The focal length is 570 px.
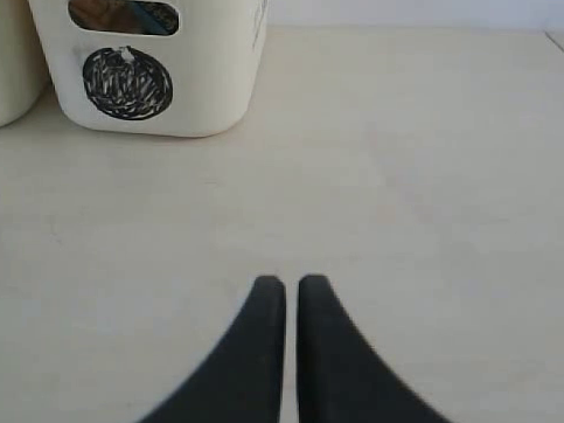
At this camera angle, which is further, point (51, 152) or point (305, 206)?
point (51, 152)

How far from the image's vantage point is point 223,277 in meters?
0.36

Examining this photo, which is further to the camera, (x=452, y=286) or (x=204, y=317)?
(x=452, y=286)

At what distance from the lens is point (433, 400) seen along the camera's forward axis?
30.4cm

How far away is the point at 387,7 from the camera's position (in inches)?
25.44

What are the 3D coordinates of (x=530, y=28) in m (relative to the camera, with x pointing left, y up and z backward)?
(-0.298, 0.219, -0.669)

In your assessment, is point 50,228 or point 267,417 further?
point 50,228

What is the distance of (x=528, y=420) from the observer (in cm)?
29.7

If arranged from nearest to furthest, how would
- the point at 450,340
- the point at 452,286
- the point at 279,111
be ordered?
the point at 450,340
the point at 452,286
the point at 279,111

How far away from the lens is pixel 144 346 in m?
0.32

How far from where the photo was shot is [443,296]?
356mm

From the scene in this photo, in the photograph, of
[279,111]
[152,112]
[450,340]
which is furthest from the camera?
[279,111]

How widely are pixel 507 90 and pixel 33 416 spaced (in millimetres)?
486

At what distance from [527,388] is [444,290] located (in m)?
0.07

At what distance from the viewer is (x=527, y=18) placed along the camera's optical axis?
0.66m

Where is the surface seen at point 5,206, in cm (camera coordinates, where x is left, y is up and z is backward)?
(19.0, 0.4, -40.6)

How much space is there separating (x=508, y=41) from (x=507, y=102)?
5.98 inches

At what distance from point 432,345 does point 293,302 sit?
0.808 ft

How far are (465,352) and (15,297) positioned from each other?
25.8 centimetres

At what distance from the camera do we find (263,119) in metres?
0.50

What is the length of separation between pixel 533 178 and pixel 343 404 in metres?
0.42

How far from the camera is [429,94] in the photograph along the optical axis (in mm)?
548

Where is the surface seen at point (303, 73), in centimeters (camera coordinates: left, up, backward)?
(-2.1, 14.0, -57.2)
